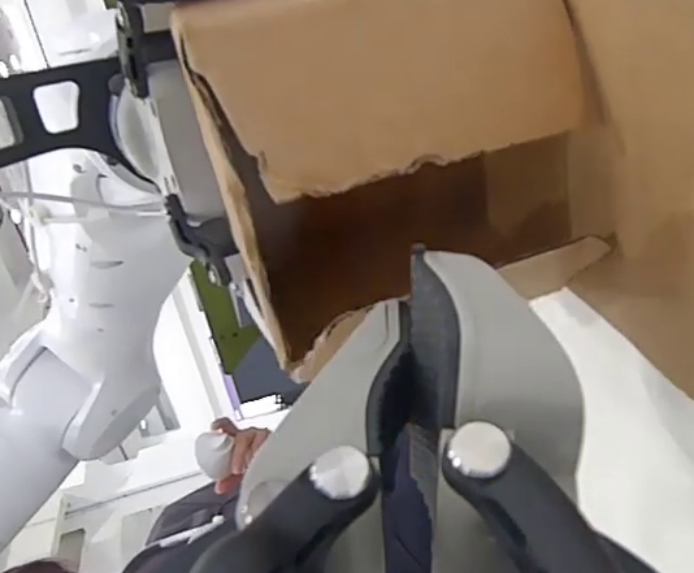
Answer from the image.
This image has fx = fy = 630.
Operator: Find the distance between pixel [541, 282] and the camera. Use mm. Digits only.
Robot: 140
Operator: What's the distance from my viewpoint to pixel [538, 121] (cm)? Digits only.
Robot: 12.5
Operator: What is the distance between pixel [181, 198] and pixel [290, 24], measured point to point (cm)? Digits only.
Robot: 12.0
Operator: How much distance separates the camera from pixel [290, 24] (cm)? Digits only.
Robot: 11.8
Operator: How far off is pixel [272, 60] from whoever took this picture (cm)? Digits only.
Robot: 11.8
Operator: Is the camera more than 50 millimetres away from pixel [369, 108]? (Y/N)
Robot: Y
